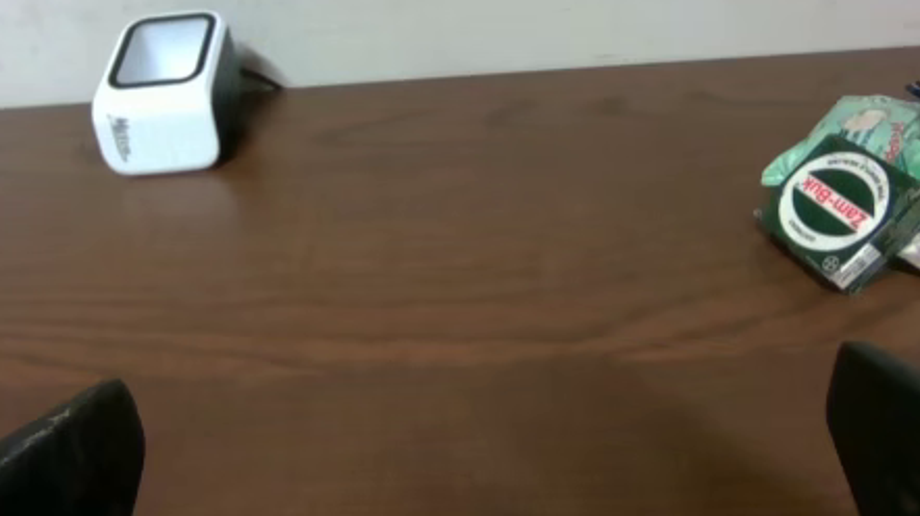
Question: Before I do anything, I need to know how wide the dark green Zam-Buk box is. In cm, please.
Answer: 6.3 centimetres.

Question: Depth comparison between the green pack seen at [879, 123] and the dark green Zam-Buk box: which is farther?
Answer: The green pack.

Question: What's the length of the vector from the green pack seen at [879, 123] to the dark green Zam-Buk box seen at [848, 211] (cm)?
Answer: 9.5 centimetres.

